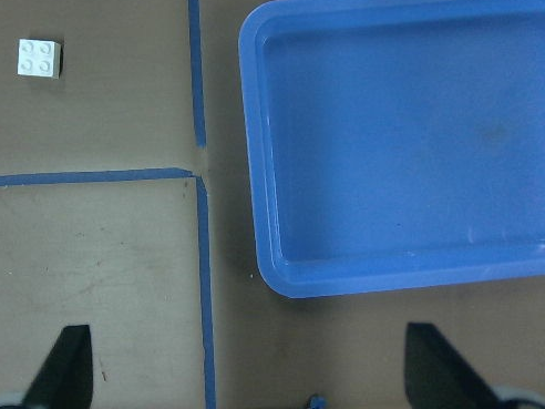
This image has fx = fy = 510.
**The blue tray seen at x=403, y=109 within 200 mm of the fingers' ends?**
no

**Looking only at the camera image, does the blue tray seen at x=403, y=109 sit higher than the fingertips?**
yes

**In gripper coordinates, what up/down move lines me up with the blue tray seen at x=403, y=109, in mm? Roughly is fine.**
up 54 mm

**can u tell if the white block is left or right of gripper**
left

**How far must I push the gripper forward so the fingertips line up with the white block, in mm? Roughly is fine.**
316 mm

